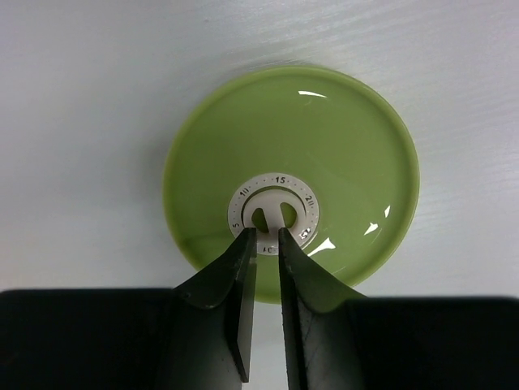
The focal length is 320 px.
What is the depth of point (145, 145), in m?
0.144
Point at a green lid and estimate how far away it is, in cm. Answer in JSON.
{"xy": [312, 125], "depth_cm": 13.5}
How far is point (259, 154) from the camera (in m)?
0.139
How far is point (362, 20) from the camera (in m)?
0.125
